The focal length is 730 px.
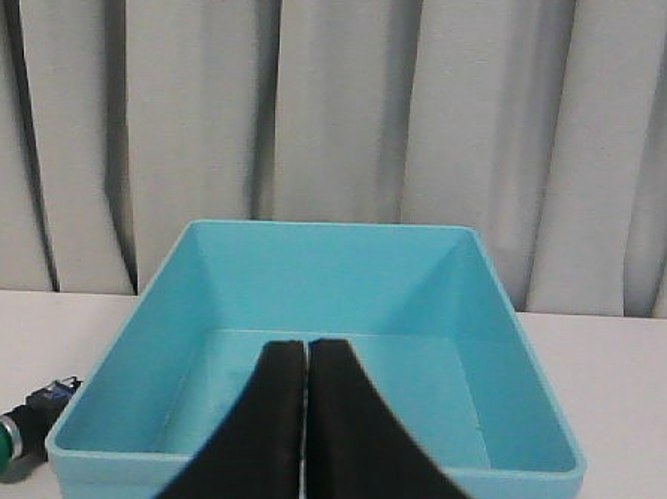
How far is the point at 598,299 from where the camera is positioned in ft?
2.24

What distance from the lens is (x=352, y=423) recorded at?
0.09 metres

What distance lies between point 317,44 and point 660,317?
39.7 cm

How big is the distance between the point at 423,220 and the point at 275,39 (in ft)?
0.66

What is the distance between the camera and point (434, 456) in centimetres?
48.6

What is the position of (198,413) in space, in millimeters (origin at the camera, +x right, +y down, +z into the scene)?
(-95, 115, 520)

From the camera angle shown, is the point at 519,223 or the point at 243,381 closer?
the point at 243,381

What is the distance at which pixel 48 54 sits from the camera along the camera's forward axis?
0.61 meters

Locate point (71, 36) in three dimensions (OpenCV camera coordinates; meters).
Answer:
(-0.219, -0.178, 0.602)

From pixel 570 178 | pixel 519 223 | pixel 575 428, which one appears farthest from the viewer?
pixel 519 223

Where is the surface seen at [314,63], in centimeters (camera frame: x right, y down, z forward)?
(-1.5, -14.9, 58.5)

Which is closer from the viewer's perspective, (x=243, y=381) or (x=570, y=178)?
(x=243, y=381)

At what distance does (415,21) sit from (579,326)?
0.30 metres

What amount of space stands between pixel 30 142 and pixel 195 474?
661 mm

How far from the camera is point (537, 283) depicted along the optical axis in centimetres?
68.2

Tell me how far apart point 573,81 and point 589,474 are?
0.966 feet

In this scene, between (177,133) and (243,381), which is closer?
(243,381)

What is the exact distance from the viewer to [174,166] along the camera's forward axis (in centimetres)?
64.0

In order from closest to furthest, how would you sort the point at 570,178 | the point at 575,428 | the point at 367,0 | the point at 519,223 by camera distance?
the point at 575,428, the point at 367,0, the point at 570,178, the point at 519,223

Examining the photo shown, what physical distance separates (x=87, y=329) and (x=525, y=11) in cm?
44.8

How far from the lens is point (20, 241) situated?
0.70m

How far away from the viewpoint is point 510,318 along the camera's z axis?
45.7 centimetres

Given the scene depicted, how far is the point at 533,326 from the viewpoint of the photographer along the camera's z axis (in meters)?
0.67
